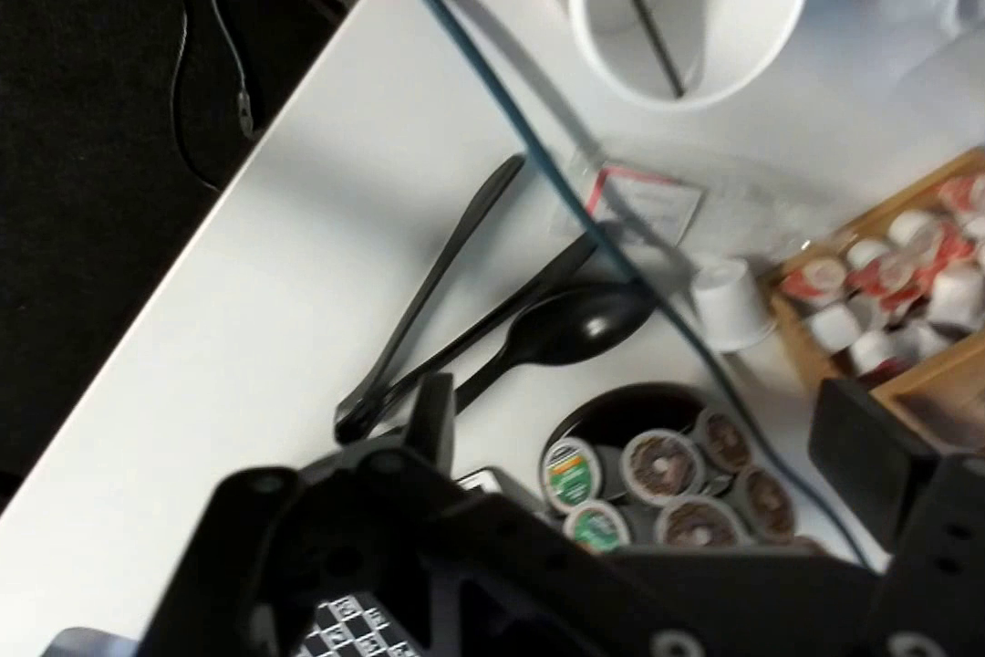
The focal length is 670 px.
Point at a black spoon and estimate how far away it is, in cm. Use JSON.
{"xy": [585, 318], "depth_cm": 41.6}
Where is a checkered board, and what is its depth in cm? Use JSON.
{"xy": [354, 632], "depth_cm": 54.5}
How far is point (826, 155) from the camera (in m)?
0.414
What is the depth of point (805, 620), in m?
0.084
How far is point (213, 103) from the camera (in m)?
1.146
